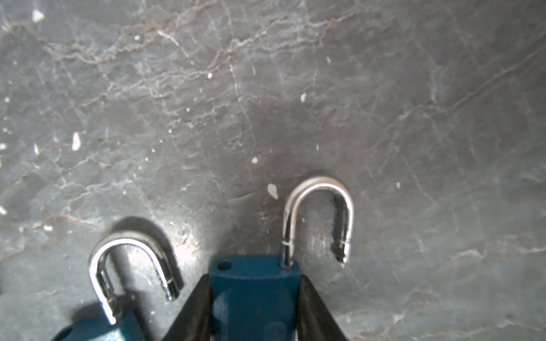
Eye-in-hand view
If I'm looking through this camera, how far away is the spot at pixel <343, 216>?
0.095 m
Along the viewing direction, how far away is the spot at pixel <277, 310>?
0.080 m
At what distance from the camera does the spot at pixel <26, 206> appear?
0.081 m
